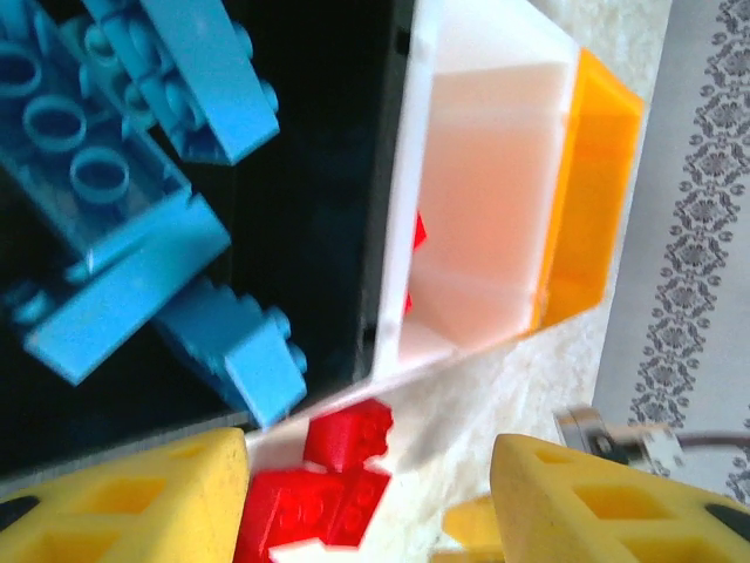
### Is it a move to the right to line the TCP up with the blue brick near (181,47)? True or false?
False.

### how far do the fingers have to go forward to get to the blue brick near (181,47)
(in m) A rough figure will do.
0.05

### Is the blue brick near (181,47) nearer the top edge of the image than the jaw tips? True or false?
True.

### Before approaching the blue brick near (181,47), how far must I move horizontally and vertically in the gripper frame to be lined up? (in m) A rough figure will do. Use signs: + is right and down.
-0.05, -0.08

